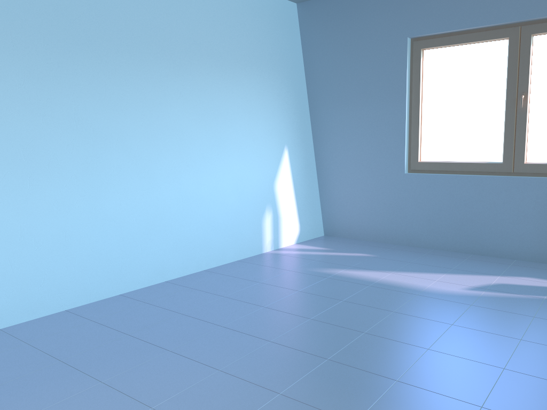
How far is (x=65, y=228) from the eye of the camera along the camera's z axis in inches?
118

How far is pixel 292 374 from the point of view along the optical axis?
2.16m

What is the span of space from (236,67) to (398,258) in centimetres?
223

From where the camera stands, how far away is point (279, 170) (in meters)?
4.65

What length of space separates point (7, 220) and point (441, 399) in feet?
8.09

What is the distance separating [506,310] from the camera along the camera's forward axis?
2.89 m

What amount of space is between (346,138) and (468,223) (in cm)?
146

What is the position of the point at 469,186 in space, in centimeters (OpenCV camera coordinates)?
(174, -16, 422)

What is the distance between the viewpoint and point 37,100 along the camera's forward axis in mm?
2828

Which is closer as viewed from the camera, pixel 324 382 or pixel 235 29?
pixel 324 382

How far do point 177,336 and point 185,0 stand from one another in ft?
8.75

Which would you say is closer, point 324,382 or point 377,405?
point 377,405

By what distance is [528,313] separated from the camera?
9.35 ft

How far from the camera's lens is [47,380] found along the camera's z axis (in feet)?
7.05

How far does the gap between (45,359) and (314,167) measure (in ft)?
11.2

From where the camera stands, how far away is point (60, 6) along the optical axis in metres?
2.98

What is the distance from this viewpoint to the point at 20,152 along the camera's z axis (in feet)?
9.06

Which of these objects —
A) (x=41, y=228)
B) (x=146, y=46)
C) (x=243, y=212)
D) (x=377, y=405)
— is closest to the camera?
(x=377, y=405)

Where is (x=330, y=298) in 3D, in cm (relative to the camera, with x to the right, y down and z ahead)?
(39, 63, 318)

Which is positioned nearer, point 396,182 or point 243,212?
point 243,212

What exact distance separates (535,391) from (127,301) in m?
2.40

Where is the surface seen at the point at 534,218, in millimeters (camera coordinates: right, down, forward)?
(2169, 113, 3937)

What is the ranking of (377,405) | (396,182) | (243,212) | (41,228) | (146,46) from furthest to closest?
(396,182), (243,212), (146,46), (41,228), (377,405)
